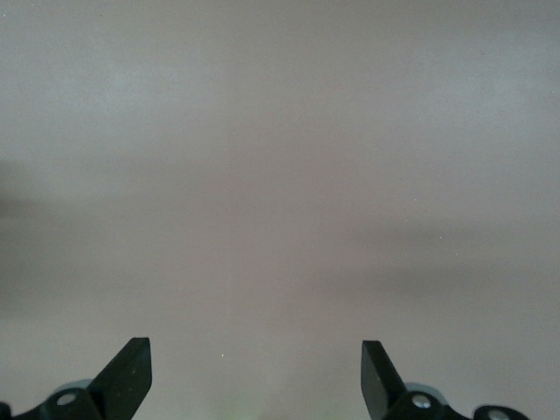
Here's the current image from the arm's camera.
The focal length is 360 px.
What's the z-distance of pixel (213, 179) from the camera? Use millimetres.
578 millimetres
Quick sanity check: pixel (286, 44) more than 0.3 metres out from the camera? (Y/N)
Y
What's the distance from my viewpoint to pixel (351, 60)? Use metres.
0.547 metres
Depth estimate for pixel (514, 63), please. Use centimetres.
55.0 centimetres
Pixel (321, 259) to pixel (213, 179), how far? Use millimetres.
220 millimetres
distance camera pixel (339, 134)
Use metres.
0.567 metres
